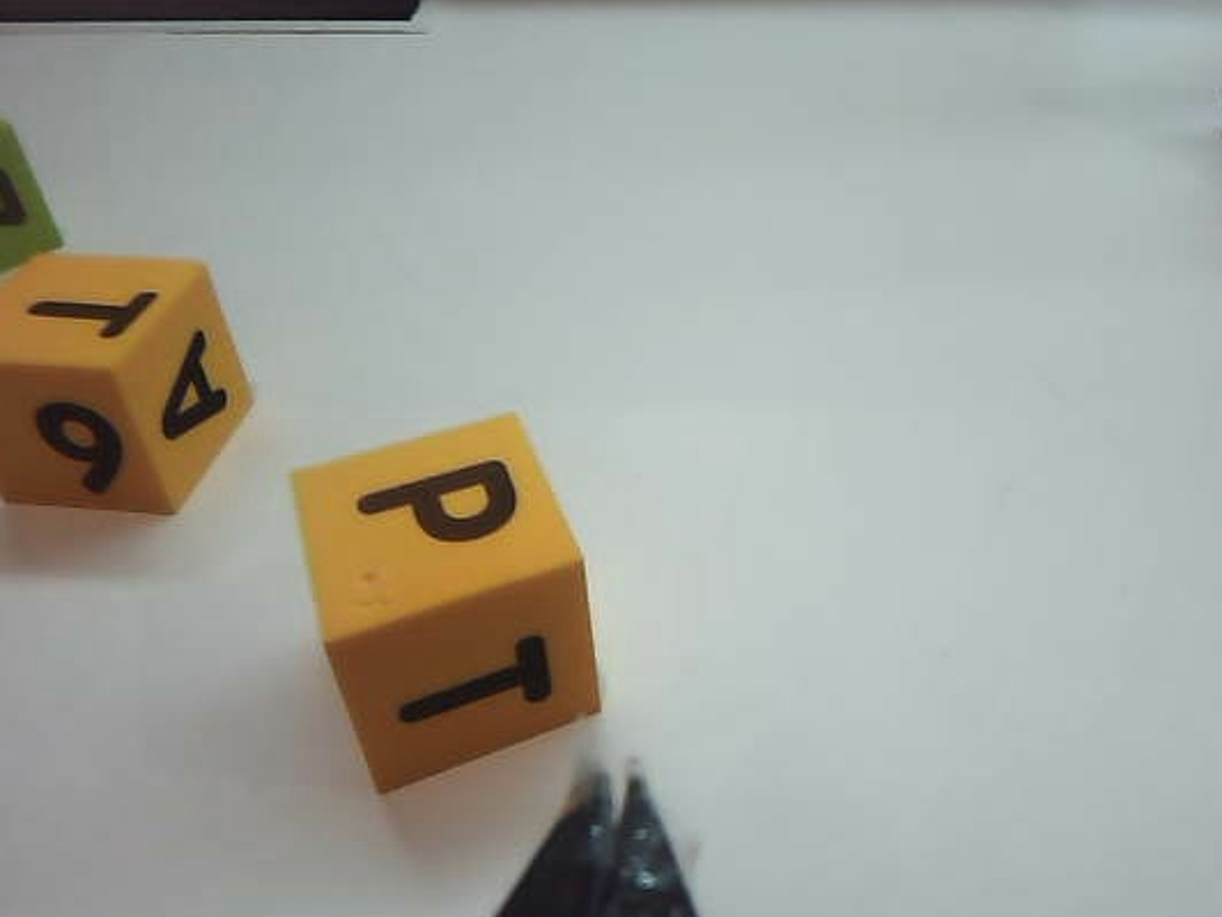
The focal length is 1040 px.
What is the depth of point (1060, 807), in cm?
22.0
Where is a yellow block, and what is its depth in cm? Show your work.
Position in the image: (439, 548)
Edge pixels: (410, 443), (493, 749)
Size in pixels = sqrt((493 - 410)**2 + (749 - 443)**2) = 317 px
Actual size ~ 6.9 cm
Distance = focal length * actual size / size in pixels = 1040 * 6.9 / 317 = 22.6 cm
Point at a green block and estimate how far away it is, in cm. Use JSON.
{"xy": [5, 214], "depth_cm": 37.9}
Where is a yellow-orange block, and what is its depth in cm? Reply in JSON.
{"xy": [109, 389], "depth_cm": 26.0}
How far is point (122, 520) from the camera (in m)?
0.285
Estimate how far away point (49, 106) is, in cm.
50.2
